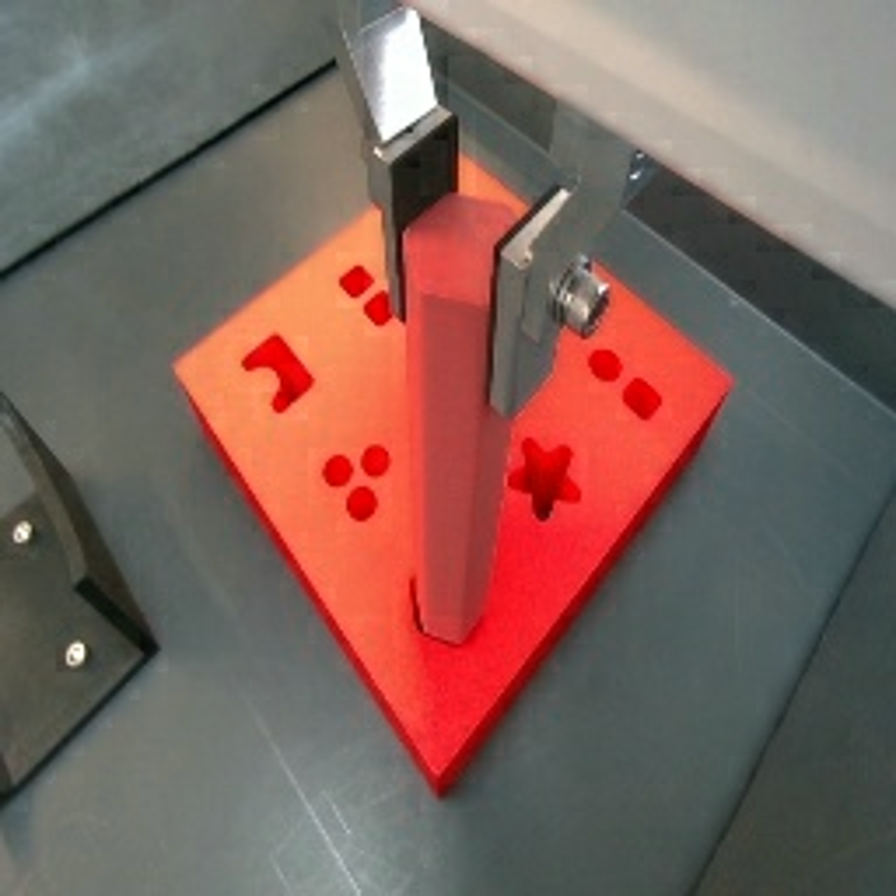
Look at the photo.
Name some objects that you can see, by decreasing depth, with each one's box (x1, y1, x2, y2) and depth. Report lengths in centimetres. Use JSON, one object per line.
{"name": "red shape sorter board", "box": [175, 210, 732, 794], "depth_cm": 33.0}
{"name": "black plastic part", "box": [0, 396, 158, 802], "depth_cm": 29.2}

